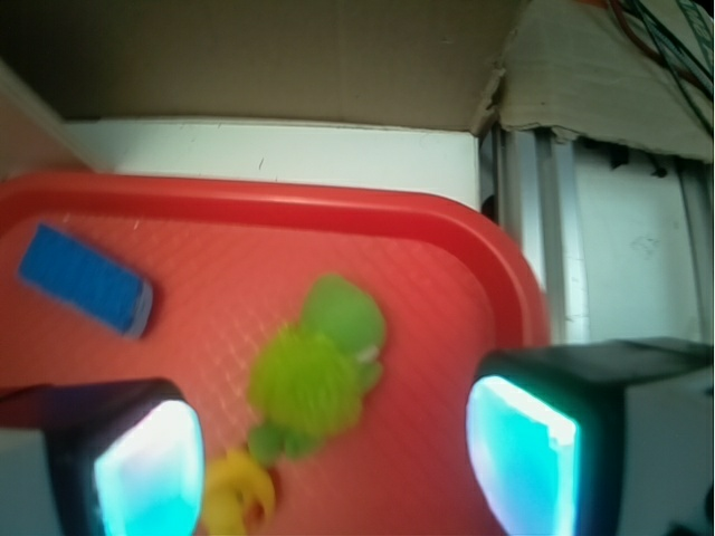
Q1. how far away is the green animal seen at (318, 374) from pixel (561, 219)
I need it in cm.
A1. The estimated distance from the green animal seen at (318, 374) to pixel (561, 219) is 12.9 cm.

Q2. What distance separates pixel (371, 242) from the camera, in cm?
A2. The scene depth at pixel (371, 242) is 16.9 cm.

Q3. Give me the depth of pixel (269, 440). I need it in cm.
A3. The range from the camera to pixel (269, 440) is 13.4 cm.

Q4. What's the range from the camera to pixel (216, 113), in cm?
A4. The distance from the camera to pixel (216, 113) is 19.5 cm.

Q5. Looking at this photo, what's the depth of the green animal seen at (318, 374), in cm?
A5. Along the camera's viewing axis, the green animal seen at (318, 374) is 13.0 cm out.

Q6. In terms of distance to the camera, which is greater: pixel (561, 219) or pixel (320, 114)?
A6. Of pixel (561, 219) and pixel (320, 114), the one farther from the camera is pixel (320, 114).

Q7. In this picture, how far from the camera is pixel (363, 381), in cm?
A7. Pixel (363, 381) sits 13.7 cm from the camera.

